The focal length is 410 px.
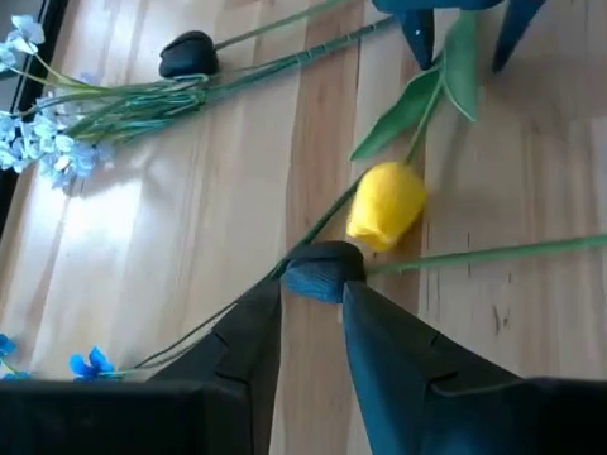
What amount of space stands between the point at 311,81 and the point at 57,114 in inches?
8.38

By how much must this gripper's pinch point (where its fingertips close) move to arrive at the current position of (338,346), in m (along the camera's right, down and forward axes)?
(0.016, 0.047, 0.123)

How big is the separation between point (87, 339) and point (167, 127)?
18.3 centimetres

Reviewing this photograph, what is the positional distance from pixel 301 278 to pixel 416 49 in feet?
0.472

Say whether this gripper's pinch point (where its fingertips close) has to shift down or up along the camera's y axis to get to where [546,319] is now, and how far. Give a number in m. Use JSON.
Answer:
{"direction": "down", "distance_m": 0.023}

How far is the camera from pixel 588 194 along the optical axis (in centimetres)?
20.4

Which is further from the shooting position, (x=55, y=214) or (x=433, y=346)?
(x=55, y=214)

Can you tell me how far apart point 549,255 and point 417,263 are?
0.061 metres

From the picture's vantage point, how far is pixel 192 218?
30.0cm

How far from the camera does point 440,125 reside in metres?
0.243

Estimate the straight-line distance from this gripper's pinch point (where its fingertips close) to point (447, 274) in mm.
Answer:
132

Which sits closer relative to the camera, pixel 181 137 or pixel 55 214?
pixel 181 137

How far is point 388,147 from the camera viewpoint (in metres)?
0.253

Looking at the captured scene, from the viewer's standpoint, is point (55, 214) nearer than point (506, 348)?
No

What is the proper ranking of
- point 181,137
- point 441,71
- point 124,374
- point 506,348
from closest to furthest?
point 506,348 → point 441,71 → point 124,374 → point 181,137

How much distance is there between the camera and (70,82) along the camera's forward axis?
322 mm

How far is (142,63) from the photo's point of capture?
14.74 inches

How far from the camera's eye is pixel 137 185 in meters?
0.334

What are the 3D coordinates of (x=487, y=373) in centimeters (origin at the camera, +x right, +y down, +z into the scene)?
(2.8, 2.2, 6.3)

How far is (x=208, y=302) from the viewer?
0.275 m

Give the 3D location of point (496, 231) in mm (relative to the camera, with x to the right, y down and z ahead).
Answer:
(99, 2, 216)

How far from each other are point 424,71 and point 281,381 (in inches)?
7.95

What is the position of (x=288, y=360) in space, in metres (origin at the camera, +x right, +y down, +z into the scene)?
(-0.009, 0.079, 0.241)

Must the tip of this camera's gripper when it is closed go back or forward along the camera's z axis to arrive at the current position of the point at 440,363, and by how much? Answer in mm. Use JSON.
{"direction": "back", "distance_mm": 45}

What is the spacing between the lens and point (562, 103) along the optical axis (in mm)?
221

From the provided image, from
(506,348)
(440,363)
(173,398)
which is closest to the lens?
(173,398)

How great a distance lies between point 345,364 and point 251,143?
16.5cm
